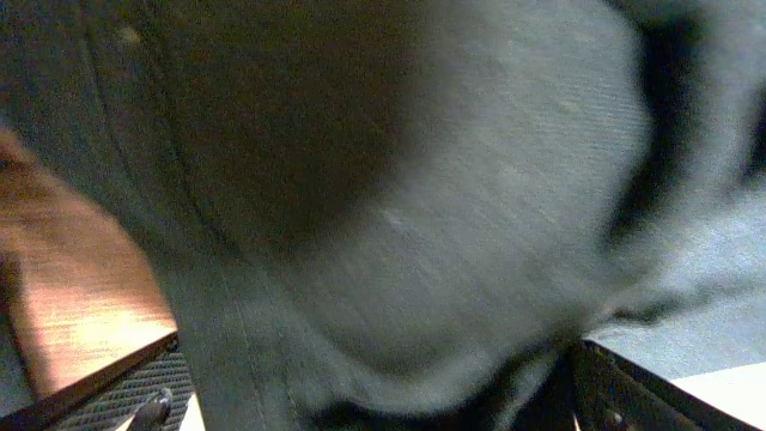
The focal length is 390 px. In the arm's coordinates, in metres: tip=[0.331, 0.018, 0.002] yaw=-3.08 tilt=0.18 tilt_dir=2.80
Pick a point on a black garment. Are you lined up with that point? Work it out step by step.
Black garment: at (405, 285)
Spot straight below the gripper: (376, 333)
Offset right in the picture ~ 0.008 m
Offset up in the picture ~ 0.014 m
Picture right, in the arm's axes = (cos(yaw), sin(yaw)) = (cos(-3.08), sin(-3.08)) = (-0.998, -0.062)
Picture up, in the arm's axes = (-sin(yaw), cos(yaw)) = (0.062, -0.998)
Move = offset right * picture right + offset up * picture up = 0.008 * (-0.998, -0.062) + 0.014 * (0.062, -0.998) = (-0.007, -0.014) m
Goal = tip + move = (0.331, 0.018) + (-0.007, -0.014) = (0.324, 0.004) m
Distance to move = sqrt((-0.007)**2 + (-0.014)**2) = 0.016 m
Lined up (within 0.02 m)? 0.016 < 0.02, so yes
